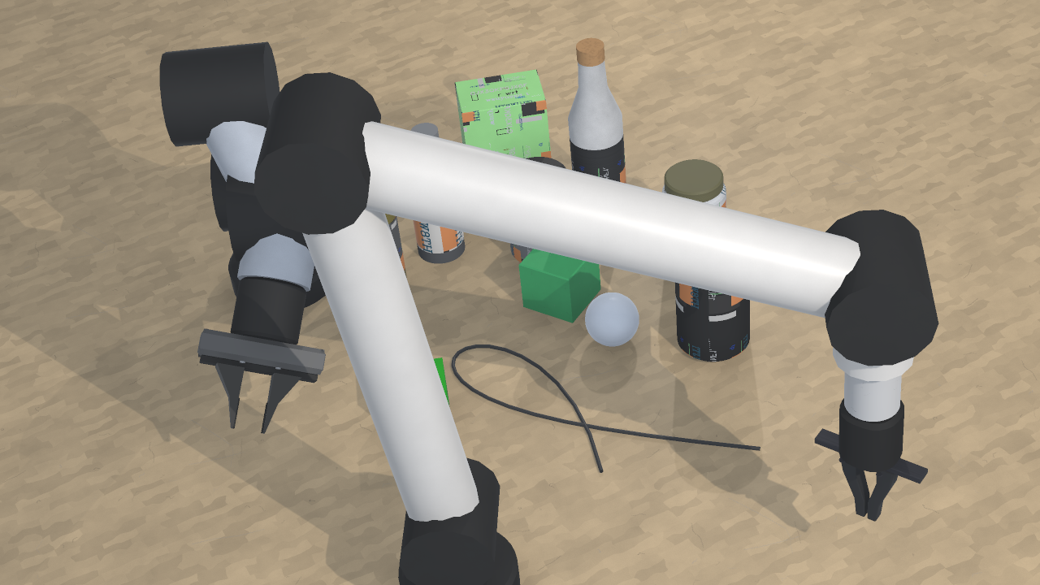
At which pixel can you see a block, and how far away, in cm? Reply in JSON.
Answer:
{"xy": [558, 284], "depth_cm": 185.4}

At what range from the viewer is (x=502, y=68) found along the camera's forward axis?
227.5cm

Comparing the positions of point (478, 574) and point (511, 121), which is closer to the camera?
point (478, 574)

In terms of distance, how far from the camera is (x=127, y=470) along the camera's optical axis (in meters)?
1.770

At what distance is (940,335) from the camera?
181.7 cm

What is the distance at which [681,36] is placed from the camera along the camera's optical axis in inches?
90.46

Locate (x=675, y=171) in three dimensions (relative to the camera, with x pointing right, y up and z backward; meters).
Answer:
(0.166, 0.130, -1.869)

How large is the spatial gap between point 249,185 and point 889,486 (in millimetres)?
650

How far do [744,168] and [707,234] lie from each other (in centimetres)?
77.8

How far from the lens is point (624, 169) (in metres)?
1.966

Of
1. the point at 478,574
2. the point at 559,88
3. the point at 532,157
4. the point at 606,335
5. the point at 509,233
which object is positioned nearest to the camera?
the point at 509,233

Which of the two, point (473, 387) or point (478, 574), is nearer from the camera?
point (478, 574)

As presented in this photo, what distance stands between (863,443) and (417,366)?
370mm

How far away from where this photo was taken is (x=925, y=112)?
2.120m

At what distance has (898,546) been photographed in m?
1.607

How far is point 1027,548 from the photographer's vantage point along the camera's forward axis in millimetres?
1592

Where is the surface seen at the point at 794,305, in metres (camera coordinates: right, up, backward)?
(0.209, -0.010, -1.334)

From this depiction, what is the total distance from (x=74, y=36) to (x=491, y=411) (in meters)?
0.995
